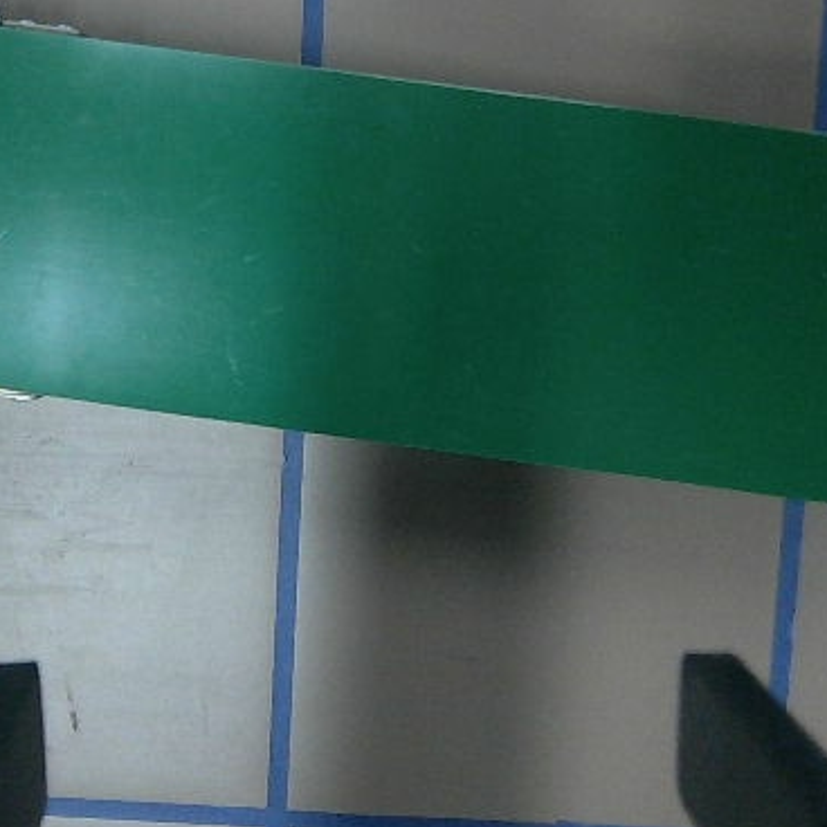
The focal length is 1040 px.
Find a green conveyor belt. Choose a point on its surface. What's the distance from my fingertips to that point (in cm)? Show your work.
Where the fingertips would meet: at (351, 680), depth ≈ 16.0 cm
Green conveyor belt: at (387, 259), depth ≈ 42.9 cm
Ahead = object depth − fingertip depth = 42.9 − 16.0 = 26.9 cm
Right of the fingertips ≈ 3.5 cm
Down from the fingertips ≈ -7.6 cm
Distance = √(ahead² + right² + down²) = √(26.9² + 3.5² + (-7.6)²) = 28.2 cm
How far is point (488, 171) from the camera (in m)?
0.426
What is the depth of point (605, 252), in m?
0.428
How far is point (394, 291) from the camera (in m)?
0.430
